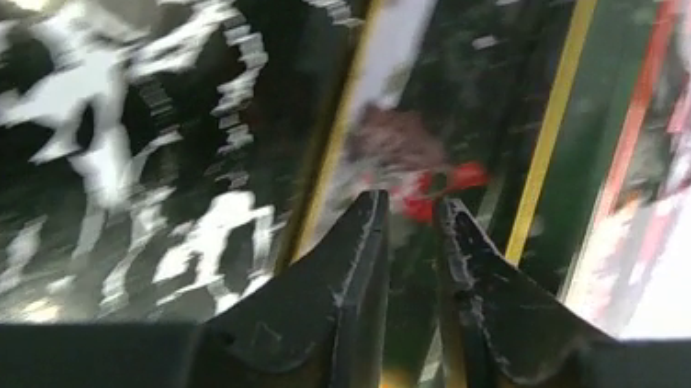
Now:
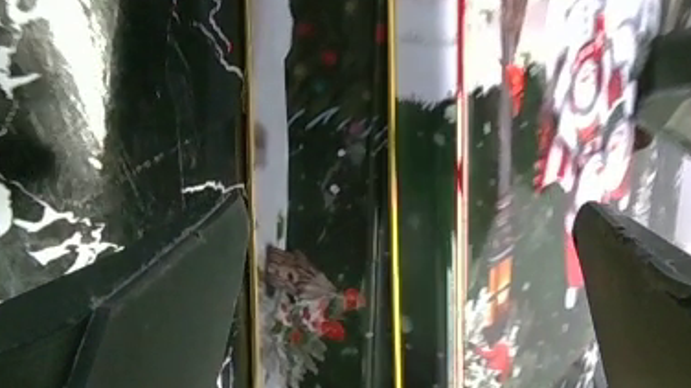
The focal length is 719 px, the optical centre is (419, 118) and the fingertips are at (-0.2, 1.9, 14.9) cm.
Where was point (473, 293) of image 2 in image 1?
[616, 209]
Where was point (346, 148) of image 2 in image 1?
out of view
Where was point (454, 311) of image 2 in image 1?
[595, 223]
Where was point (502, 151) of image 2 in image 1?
[667, 67]
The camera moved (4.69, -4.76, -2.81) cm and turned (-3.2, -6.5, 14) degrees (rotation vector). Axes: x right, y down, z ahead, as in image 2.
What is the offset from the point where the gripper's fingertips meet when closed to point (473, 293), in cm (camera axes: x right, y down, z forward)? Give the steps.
In image 1: (616, 209)
Lens distortion: small
Corrected for the turn = (616, 209) rotated by (3.2, 6.5, -14) degrees = (717, 109)
Parallax in x = 717 - 473 = 244 px
Pixels from centre = 717 - 419 = 298 px
Depth = (focal length * move right - pixels from centre * move ahead) / parallax = (719 * 4.69 - 298 * (-2.81)) / 244 = (3372.11 - (-837.38)) / 244 = 4209.49 / 244 = 17.3 cm
Right of the camera = (x - centre x) * depth / focal length = (473 - 419) * 17.3 / 719 = 1.3 cm
Down from the camera = (y - centre y) * depth / focal length = (293 - 118) * 17.3 / 719 = 4.2 cm
From the fingertips = (right, down, depth) - fingertips = (1.3, 4.2, 17.3) - (-0.2, 1.9, 14.9) = (1.5, 2.3, 2.4) cm
Is that point where the fingertips would close? no
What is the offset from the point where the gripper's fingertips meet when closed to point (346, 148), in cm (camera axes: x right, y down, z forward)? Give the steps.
In image 1: out of view, so can't triangulate
Depth by eye ≈ 17.4 cm
Right of the camera = (x - centre x) * depth / focal length = (346 - 419) * 17.4 / 719 = -1.8 cm
Down from the camera = (y - centre y) * depth / focal length = (148 - 118) * 17.4 / 719 = 0.7 cm
From the fingertips = (right, down, depth) - fingertips = (-1.8, 0.7, 17.4) - (-0.2, 1.9, 14.9) = (-1.6, -1.2, 2.5) cm
Is that point where the fingertips would close? no
